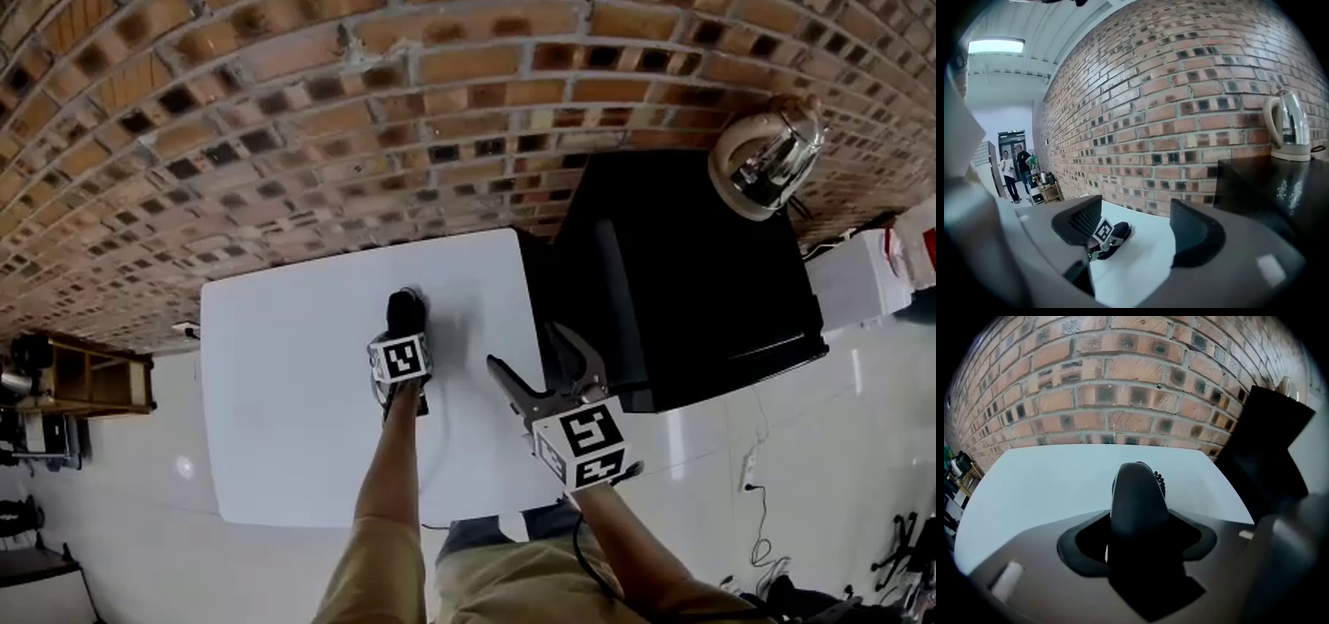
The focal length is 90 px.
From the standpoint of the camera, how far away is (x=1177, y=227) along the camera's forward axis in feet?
0.21

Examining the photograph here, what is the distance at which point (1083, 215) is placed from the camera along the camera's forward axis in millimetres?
55

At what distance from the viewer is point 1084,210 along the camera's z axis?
5.6cm

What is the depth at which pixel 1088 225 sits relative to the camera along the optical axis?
0.195 feet

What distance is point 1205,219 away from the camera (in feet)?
0.13
